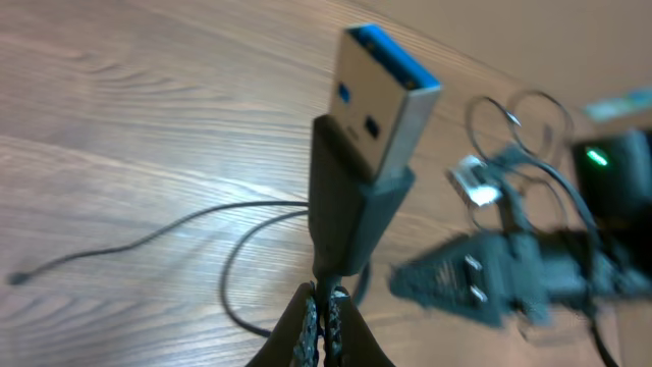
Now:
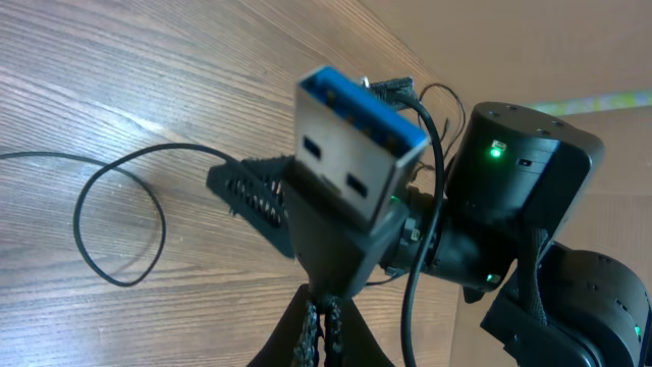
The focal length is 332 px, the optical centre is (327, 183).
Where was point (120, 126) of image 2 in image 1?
[238, 194]
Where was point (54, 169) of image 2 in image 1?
[198, 238]
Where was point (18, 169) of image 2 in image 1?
[172, 241]
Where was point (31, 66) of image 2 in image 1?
[174, 160]
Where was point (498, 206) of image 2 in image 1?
[625, 204]
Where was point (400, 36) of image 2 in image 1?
[474, 55]
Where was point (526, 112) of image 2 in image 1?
moved
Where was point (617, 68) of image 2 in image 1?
out of view
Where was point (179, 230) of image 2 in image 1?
[296, 278]
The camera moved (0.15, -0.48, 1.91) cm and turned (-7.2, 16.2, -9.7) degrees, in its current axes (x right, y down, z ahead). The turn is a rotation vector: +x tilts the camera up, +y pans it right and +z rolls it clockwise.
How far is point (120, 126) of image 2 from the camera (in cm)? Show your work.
Match in image 1: (238, 194)
Lens distortion: small
Without the rotation = (238, 194) rotated by (7.2, -16.2, 9.7) degrees = (128, 125)
Parallax in x = 128 - 120 = 8 px, too small to triangulate
Estimated depth ≈ 37.8 cm
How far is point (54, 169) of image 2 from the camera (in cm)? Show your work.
Match in image 1: (198, 238)
Lens distortion: small
Without the rotation = (198, 238) rotated by (7.2, -16.2, 9.7) degrees = (70, 167)
Parallax in x = 70 - 54 = 16 px
Pixels from centre = 70 - 327 = -257 px
Depth = (focal length * move right - pixels from centre * move ahead) / parallax = (332 * 0.15 - (-257) * 1.91) / 16 = (49.8 - (-490.87)) / 16 = 540.67 / 16 = 33.8 cm
